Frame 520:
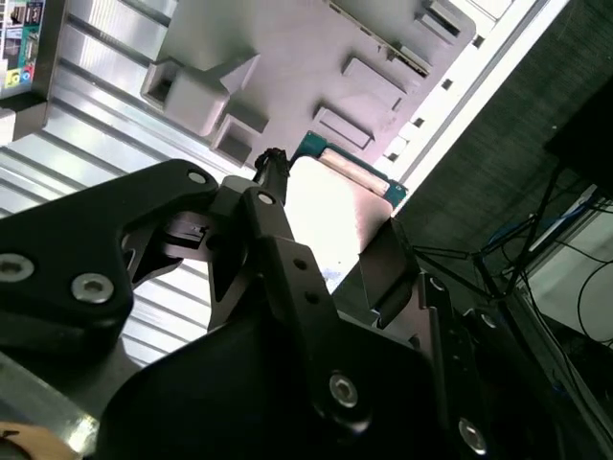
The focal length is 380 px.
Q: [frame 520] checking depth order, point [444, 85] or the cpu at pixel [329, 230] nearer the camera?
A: The cpu at pixel [329, 230].
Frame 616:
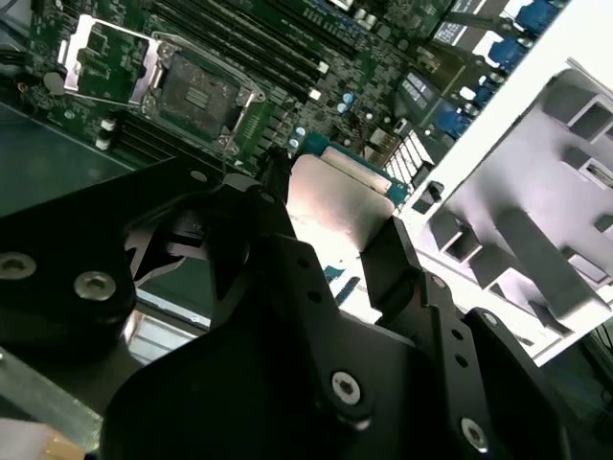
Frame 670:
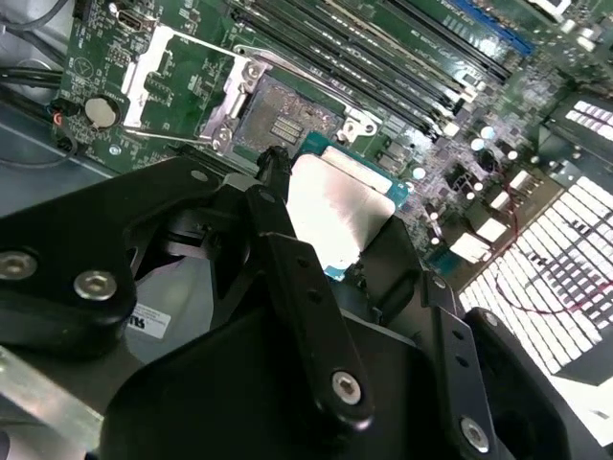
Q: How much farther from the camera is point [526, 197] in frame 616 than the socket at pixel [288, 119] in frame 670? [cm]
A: 12.6 cm.
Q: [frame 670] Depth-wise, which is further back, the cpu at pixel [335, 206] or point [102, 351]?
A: The cpu at pixel [335, 206].
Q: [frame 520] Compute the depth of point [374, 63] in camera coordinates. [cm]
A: 32.2 cm.
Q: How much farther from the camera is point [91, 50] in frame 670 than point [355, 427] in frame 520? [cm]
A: 17.5 cm.
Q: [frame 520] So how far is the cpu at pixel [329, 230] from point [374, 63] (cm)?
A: 22.5 cm.
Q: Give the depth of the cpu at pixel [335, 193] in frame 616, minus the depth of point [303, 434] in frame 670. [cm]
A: 8.3 cm.
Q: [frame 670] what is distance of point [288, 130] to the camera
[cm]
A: 25.3 cm.
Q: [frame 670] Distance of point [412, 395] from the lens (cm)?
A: 7.7 cm.
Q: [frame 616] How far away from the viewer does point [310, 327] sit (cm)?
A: 7.2 cm.
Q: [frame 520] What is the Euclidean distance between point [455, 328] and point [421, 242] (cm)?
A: 135.0 cm.
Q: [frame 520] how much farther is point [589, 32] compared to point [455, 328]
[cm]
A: 92.0 cm.
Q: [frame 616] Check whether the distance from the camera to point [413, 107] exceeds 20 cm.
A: Yes.
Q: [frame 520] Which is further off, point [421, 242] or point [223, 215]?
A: Point [421, 242].
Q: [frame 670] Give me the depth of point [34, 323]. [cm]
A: 5.7 cm.
